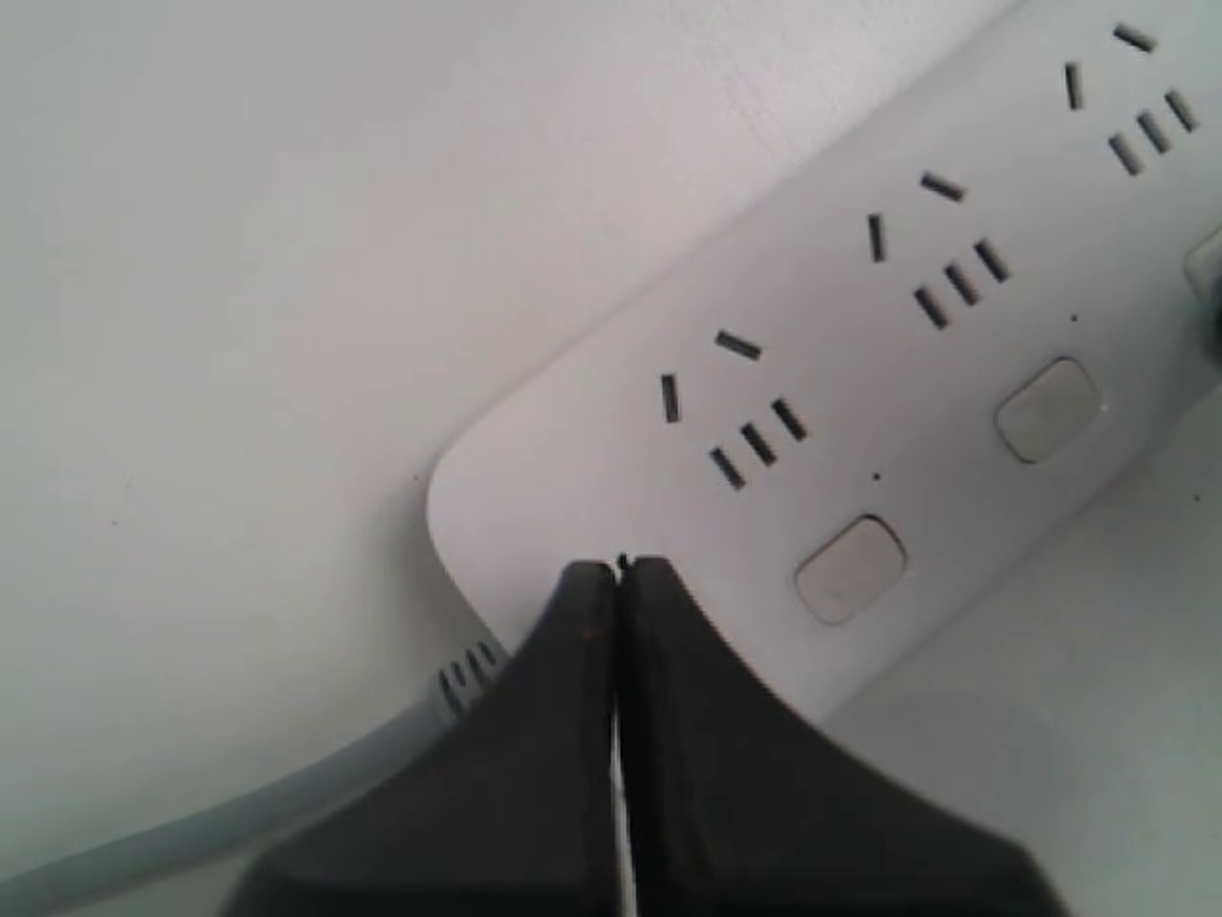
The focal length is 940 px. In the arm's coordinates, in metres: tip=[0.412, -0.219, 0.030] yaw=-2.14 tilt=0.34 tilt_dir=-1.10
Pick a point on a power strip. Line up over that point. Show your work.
Power strip: at (892, 377)
Going straight down, the gripper lands at: (567, 573)
Error right in the image ~ 0.049 m
Error up in the image ~ 0.036 m
Image right, in the arm's axes = (cos(yaw), sin(yaw)) = (cos(-2.14), sin(-2.14)) = (-0.539, -0.842)
Image up, in the arm's axes = (-sin(yaw), cos(yaw)) = (0.842, -0.539)
Move = error right * image right + error up * image up = 0.049 * (-0.539, -0.842) + 0.036 * (0.842, -0.539) = (0.004, -0.061) m
Goal = tip + move = (0.412, -0.219) + (0.004, -0.061) = (0.416, -0.280) m
Distance to move = sqrt(0.004**2 + (-0.061)**2) = 0.061 m
Already lined up (within 0.02 m)? 0.061 >= 0.02, so no
